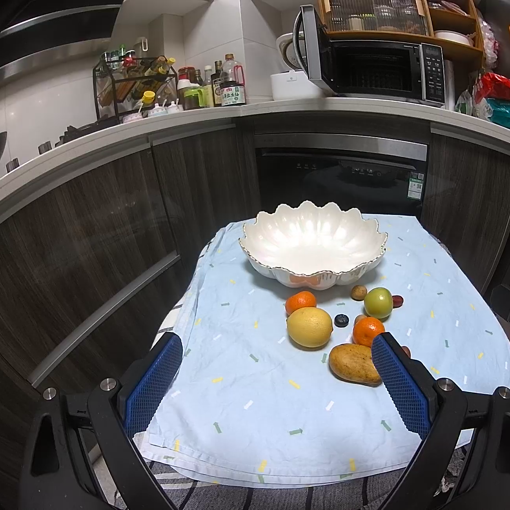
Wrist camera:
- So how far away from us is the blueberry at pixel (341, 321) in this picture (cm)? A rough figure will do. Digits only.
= 34
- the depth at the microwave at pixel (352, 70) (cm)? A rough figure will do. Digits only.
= 64
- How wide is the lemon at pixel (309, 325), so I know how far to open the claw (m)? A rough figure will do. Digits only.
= 0.06
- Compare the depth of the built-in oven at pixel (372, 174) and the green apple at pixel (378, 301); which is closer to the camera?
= green apple
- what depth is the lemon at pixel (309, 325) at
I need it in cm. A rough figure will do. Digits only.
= 29
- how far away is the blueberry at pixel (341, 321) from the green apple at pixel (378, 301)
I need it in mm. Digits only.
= 61
